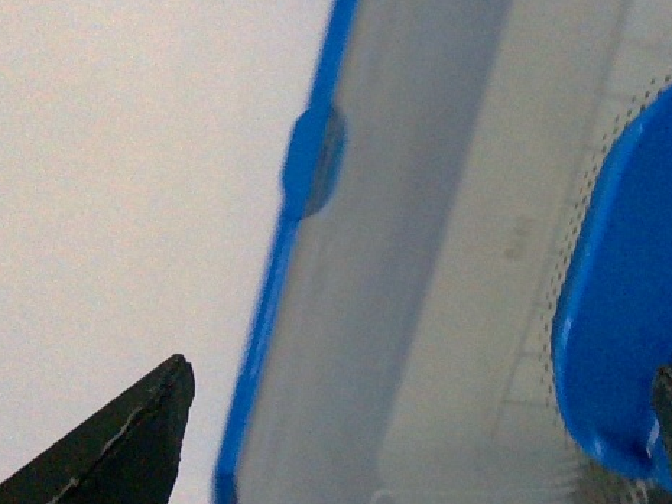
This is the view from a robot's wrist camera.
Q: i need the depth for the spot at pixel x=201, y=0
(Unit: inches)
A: 14.8
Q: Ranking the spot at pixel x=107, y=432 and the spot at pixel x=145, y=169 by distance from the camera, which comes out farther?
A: spot at pixel x=145, y=169
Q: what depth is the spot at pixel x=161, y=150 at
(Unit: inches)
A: 15.3
